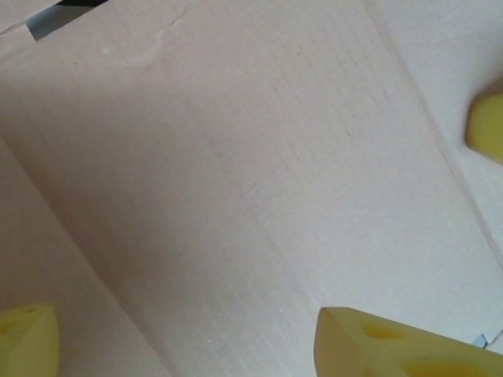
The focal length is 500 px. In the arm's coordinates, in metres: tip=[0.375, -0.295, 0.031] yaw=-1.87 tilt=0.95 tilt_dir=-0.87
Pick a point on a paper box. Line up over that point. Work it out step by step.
Paper box: at (194, 135)
Where the gripper would land: (121, 324)
Gap right in the picture ~ 0.010 m
Gap up in the picture ~ 0.043 m
Picture right, in the arm's axes = (cos(yaw), sin(yaw)) = (cos(-1.87), sin(-1.87)) = (-0.295, -0.956)
Picture up, in the arm's axes = (-sin(yaw), cos(yaw)) = (0.956, -0.295)
Move = gap right * picture right + gap up * picture up = 0.010 * (-0.295, -0.956) + 0.043 * (0.956, -0.295) = (0.038, -0.022) m
Target = tip + move = (0.375, -0.295) + (0.038, -0.022) = (0.413, -0.317) m
Length of the move = sqrt(0.038**2 + (-0.022)**2) = 0.044 m
Lined up already (within 0.02 m)? 0.044 >= 0.02, so no
